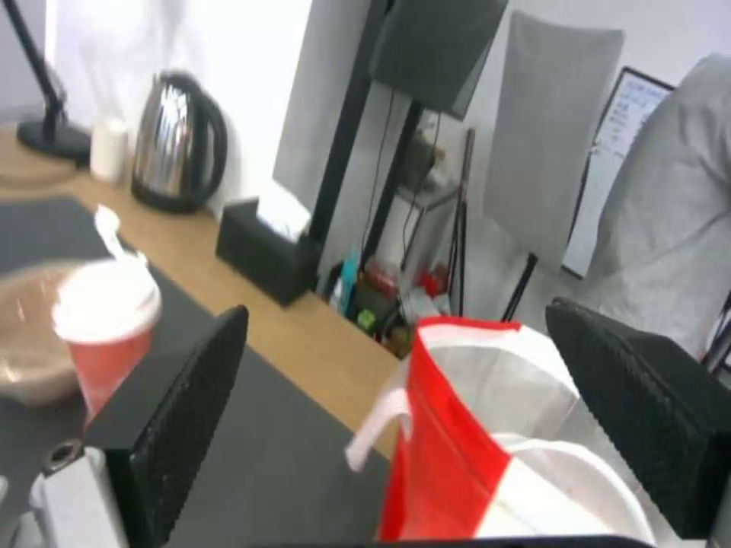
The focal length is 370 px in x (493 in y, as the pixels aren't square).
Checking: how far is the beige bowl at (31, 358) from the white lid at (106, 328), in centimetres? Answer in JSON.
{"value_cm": 23.2}

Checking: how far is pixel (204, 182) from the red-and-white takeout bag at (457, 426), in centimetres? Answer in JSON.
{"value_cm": 86.8}

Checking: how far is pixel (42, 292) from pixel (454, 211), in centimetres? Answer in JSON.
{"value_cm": 318.8}

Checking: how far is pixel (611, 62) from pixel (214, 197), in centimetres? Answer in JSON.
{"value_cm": 134.4}

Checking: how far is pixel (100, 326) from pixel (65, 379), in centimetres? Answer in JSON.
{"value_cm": 15.9}

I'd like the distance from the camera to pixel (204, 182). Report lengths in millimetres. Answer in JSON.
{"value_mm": 946}

